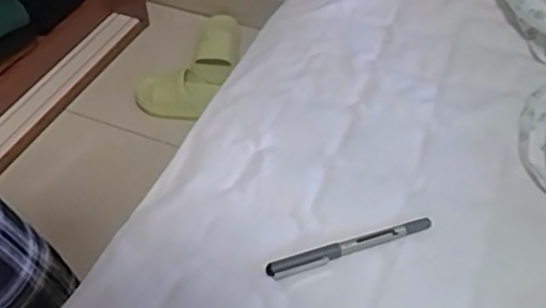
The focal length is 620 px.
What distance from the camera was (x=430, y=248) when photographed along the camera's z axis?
1.589ft

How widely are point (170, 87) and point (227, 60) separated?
16.2 cm

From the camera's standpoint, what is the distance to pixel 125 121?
1.34 metres

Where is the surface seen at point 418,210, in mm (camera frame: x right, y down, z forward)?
(120, 46, 512)

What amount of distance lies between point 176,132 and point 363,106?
726mm

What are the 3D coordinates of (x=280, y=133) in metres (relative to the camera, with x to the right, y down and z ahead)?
(0.007, -0.020, 0.594)

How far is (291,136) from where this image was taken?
23.12 inches

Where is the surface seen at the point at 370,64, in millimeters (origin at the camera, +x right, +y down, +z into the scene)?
(100, -92, 639)

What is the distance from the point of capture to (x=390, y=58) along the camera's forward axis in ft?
2.10

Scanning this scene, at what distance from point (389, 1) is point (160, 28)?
1.06 metres

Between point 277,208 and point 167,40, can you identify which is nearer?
point 277,208

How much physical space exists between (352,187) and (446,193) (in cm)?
7.9

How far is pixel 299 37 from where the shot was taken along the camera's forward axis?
71.3cm

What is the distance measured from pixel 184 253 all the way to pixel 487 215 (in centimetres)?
24.9

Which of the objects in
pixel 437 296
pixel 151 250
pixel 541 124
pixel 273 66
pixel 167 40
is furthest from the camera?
pixel 167 40

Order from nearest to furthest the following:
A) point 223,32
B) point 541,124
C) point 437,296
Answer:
point 437,296 < point 541,124 < point 223,32

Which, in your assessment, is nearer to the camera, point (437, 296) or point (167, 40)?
point (437, 296)

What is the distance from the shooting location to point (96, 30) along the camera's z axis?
157.1 cm

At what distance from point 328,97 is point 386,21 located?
5.53 inches

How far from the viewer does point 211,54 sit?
4.664 feet

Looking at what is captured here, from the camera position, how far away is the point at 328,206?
51.6cm

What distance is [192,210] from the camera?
20.73 inches

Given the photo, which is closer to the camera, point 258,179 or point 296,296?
point 296,296
